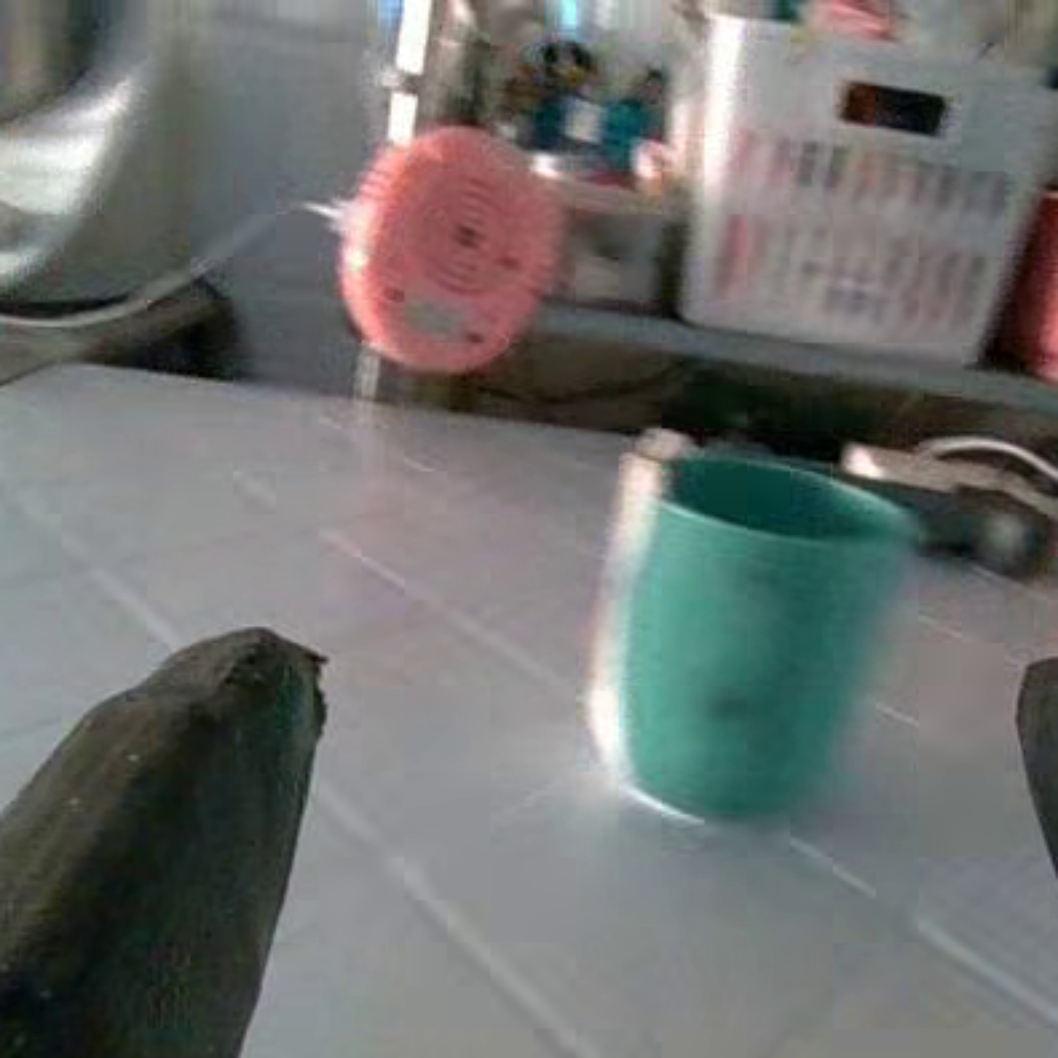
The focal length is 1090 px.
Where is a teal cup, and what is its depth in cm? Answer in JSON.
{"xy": [756, 574], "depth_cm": 27.2}
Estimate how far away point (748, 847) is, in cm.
31.5
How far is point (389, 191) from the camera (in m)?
0.667
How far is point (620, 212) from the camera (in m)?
0.754
